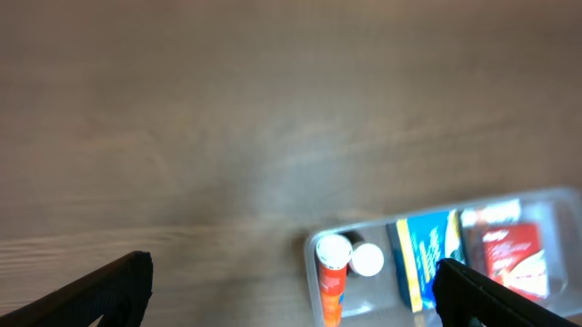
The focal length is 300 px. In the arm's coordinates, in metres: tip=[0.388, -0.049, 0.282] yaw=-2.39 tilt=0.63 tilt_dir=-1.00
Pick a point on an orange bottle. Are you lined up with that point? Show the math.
Orange bottle: pixel (334, 245)
Where the gripper would land if lowered straight down: (260, 225)
Offset right in the image ≈ 0.066 m
Offset up in the image ≈ -0.013 m
Image right, in the arm's axes = (cos(yaw), sin(yaw)) = (cos(-2.39), sin(-2.39)) = (-0.731, -0.683)
Image up, in the arm's axes = (-sin(yaw), cos(yaw)) = (0.683, -0.731)
Move = offset right × image right + offset up × image up = 0.066 × (-0.731, -0.683) + (-0.013) × (0.683, -0.731) = (-0.057, -0.036) m
New position = tip + move = (0.388, -0.049) + (-0.057, -0.036) = (0.331, -0.085) m
Distance to move = √((-0.057)² + (-0.036)²) = 0.067 m
Lined up (within 0.02 m)? 0.067 ≥ 0.02, so no
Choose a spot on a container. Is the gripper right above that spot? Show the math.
Container: pixel (375, 308)
Where the gripper would land if lowered straight down: (260, 225)
Offset right in the image ≈ 0.153 m
Offset up in the image ≈ -0.106 m
Image right, in the arm's axes = (cos(yaw), sin(yaw)) = (cos(-2.39), sin(-2.39)) = (-0.731, -0.683)
Image up, in the arm's axes = (-sin(yaw), cos(yaw)) = (0.683, -0.731)
Move = offset right × image right + offset up × image up = 0.153 × (-0.731, -0.683) + (-0.106) × (0.683, -0.731) = (-0.184, -0.027) m
New position = tip + move = (0.388, -0.049) + (-0.184, -0.027) = (0.204, -0.076) m
Distance to move = √((-0.184)² + (-0.027)²) = 0.186 m
Lined up (within 0.02 m)? 0.186 ≥ 0.02, so no
